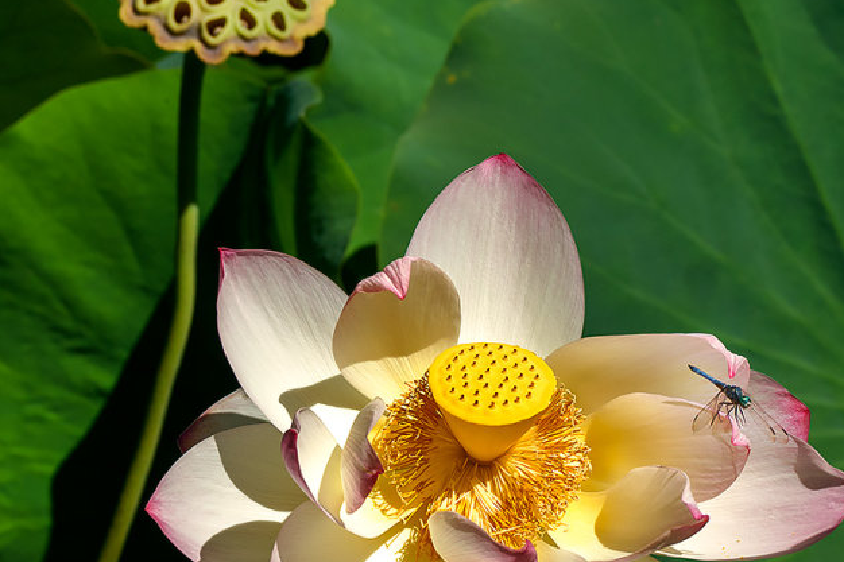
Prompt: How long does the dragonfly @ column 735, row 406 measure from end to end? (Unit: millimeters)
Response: Around 37 mm

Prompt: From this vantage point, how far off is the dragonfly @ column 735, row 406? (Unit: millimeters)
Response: Around 460 mm

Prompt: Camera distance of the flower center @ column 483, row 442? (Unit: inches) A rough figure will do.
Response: Around 19 in

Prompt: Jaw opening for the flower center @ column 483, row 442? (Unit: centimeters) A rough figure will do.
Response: Around 7 cm

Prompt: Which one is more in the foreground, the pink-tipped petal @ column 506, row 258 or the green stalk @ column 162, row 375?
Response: The pink-tipped petal

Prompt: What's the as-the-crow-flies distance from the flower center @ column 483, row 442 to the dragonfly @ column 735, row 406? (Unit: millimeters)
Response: Around 80 mm

